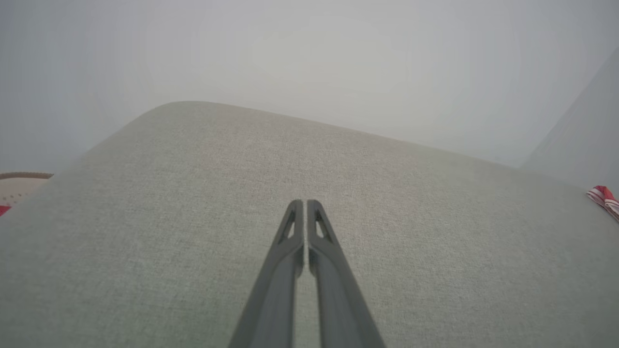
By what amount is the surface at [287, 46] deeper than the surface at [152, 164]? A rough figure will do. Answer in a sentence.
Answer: Depth-wise, the surface at [287, 46] exceeds the surface at [152, 164] by 27 centimetres.
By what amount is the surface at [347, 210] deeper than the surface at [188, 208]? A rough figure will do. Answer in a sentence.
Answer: Depth-wise, the surface at [347, 210] exceeds the surface at [188, 208] by 4 centimetres.
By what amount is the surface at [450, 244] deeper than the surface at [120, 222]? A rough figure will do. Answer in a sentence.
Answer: Depth-wise, the surface at [450, 244] exceeds the surface at [120, 222] by 5 centimetres.
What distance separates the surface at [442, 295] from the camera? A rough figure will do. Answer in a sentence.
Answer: In camera coordinates, the surface at [442, 295] has a depth of 22 centimetres.
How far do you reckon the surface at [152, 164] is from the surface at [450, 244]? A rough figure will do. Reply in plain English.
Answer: Straight-line distance, the surface at [152, 164] to the surface at [450, 244]: 36 centimetres.
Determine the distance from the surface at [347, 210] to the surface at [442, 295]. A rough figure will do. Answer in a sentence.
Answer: The real-world distance between the surface at [347, 210] and the surface at [442, 295] is approximately 12 centimetres.
